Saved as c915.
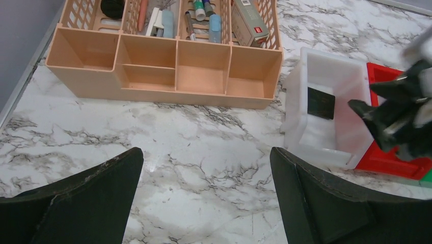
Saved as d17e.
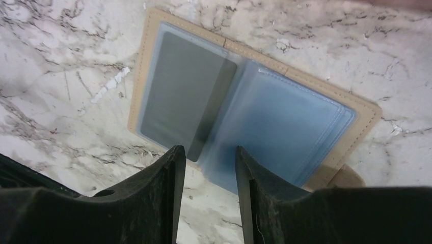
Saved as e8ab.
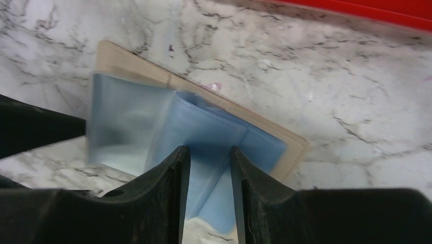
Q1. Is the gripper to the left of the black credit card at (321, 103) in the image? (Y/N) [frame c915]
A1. Y

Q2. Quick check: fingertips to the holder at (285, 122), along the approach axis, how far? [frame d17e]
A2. Looks like 1.1 centimetres.

